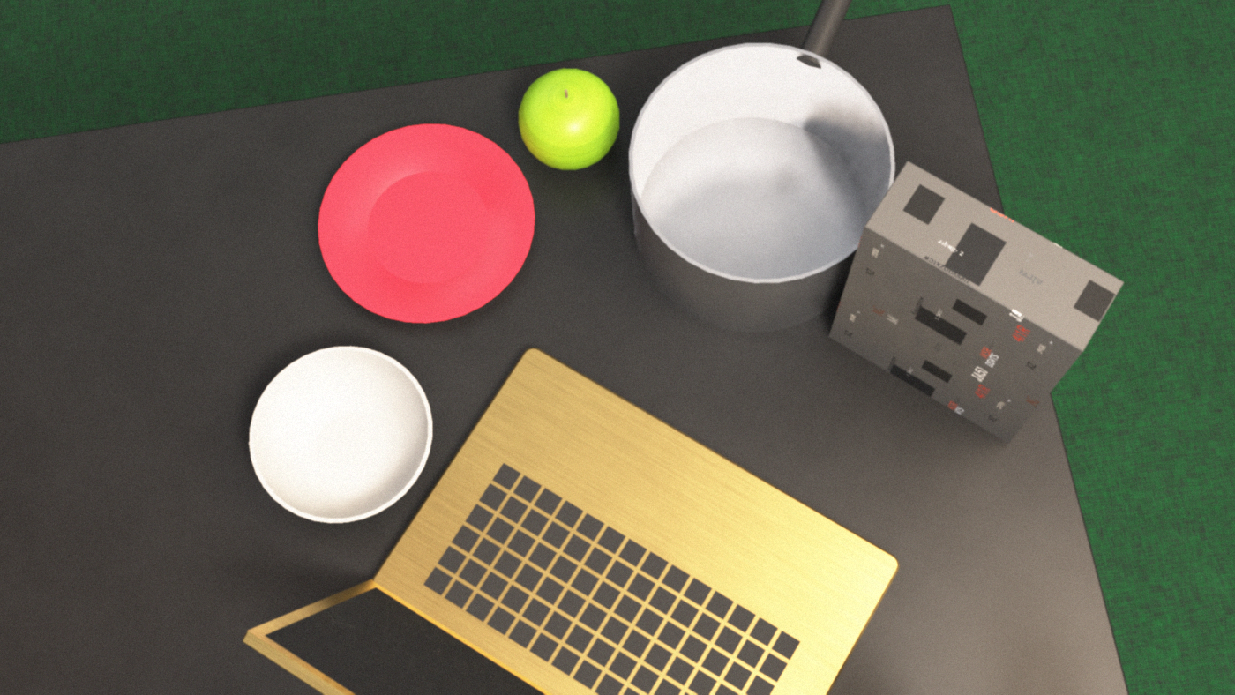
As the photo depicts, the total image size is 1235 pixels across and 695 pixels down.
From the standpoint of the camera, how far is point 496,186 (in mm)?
1281

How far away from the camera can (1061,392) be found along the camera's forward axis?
80.35 inches

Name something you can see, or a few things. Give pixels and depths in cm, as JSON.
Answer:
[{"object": "box", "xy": [968, 302], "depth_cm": 104.1}, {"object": "bowl", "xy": [340, 434], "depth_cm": 122.0}]

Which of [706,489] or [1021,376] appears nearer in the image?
[1021,376]

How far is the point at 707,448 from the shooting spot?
120.2cm

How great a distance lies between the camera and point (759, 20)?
7.330ft

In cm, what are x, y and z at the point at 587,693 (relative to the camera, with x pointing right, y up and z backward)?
(-2.2, -25.5, -114.2)

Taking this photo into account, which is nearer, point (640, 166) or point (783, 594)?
point (783, 594)

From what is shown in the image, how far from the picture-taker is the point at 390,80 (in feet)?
7.264

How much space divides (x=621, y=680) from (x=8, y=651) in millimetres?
464

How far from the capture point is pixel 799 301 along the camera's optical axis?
46.75 inches

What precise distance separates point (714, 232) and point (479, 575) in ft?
1.108

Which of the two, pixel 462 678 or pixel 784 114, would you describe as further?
pixel 784 114

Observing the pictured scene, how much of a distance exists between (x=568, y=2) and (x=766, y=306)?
117.8cm

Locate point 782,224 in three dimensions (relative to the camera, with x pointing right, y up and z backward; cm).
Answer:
(13.5, 10.1, -127.1)

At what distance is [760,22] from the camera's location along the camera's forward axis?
223.3 centimetres

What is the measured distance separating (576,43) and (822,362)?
1111mm

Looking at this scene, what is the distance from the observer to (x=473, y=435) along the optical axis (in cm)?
120.9
